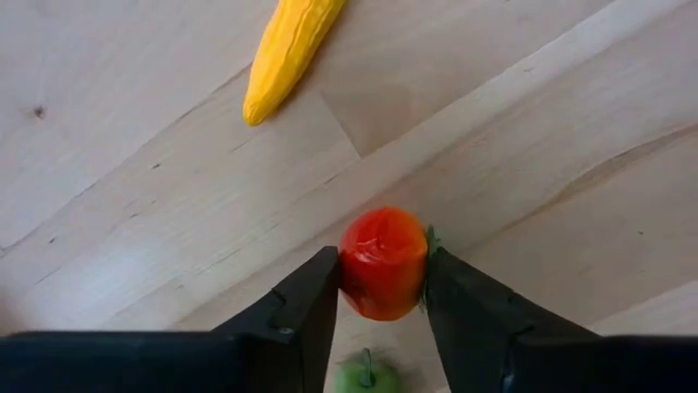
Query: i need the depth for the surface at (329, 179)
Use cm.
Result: The surface at (329, 179) sits about 12.3cm away.
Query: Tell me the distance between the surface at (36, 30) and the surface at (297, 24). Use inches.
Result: About 4.0in apart.
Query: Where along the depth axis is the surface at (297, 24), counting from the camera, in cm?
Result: Depth: 9.8cm.
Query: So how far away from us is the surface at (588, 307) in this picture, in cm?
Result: That's 12.1cm.
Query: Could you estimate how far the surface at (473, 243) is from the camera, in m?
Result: That's 0.121m.
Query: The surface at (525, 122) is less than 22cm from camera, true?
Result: Yes.
